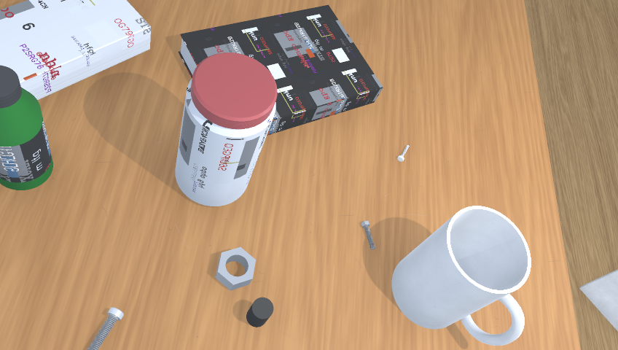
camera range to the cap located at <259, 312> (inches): 18.6
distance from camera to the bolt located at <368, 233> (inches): 22.3
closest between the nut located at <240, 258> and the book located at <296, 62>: nut
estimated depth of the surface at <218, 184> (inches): 19.5
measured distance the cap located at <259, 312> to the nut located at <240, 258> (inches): 2.4
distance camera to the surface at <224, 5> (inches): 26.5
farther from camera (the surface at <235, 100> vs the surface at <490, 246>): surface at <490, 246>
